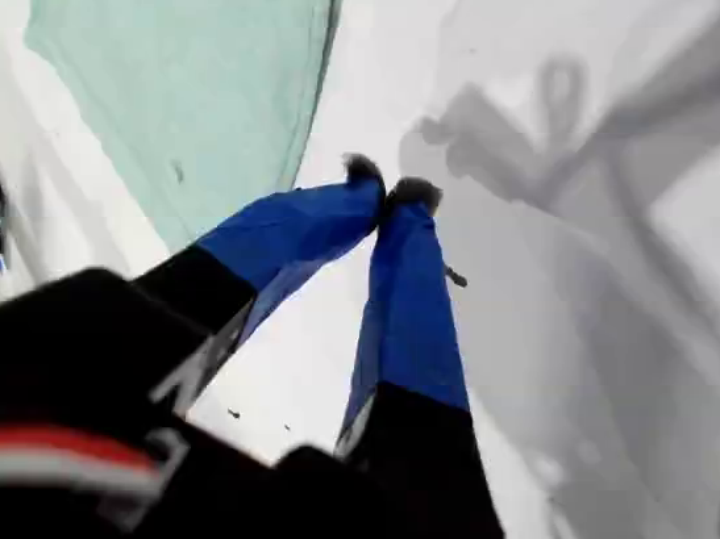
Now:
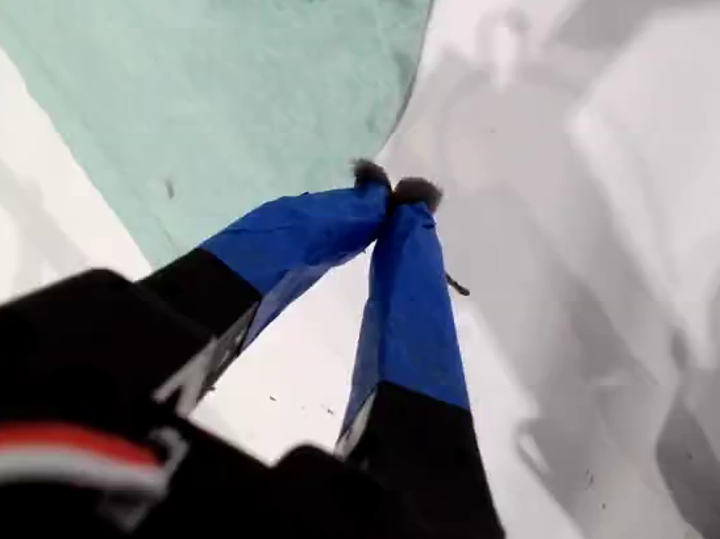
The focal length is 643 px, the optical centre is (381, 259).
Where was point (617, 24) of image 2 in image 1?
out of view
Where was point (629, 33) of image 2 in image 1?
out of view
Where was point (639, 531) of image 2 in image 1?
out of view
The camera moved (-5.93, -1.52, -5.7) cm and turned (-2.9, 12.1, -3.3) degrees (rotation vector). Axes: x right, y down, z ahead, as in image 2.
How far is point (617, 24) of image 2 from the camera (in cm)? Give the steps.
Match in image 1: out of view, so can't triangulate
Depth ≈ 20.2 cm
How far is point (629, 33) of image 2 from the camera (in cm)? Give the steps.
Match in image 1: out of view, so can't triangulate
Depth ≈ 20.1 cm
